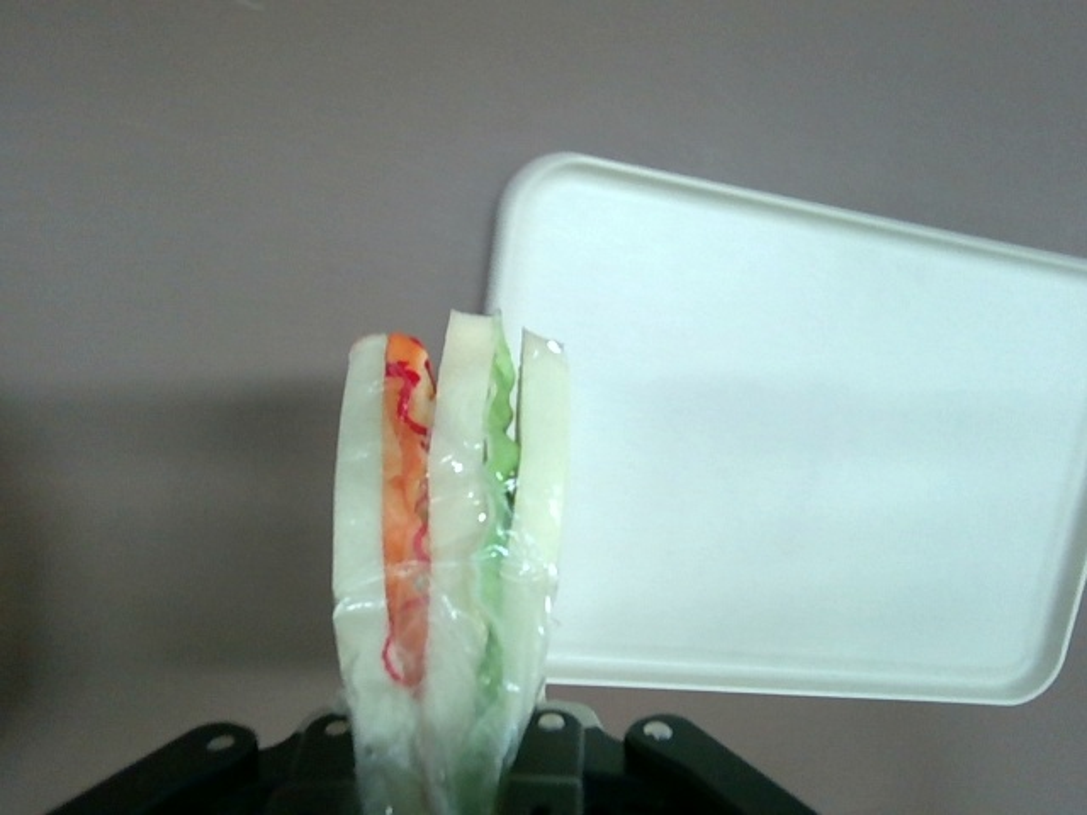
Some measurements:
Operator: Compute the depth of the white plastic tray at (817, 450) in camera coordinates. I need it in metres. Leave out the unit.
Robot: 0.370
